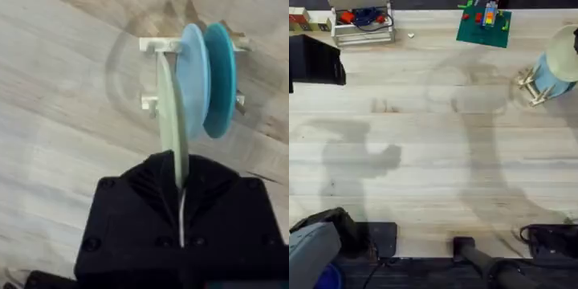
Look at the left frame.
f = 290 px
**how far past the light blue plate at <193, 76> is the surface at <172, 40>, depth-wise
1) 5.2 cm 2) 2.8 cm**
1)

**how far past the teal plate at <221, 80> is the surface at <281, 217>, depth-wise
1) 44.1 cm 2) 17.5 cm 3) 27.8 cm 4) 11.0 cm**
2)

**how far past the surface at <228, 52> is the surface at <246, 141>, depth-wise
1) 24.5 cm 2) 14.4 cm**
2)

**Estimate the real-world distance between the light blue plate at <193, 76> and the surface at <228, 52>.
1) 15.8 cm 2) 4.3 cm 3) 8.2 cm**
2)

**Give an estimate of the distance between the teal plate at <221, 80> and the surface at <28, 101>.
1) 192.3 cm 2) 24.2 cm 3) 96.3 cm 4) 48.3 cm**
2)

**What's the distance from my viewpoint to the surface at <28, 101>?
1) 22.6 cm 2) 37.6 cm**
2)

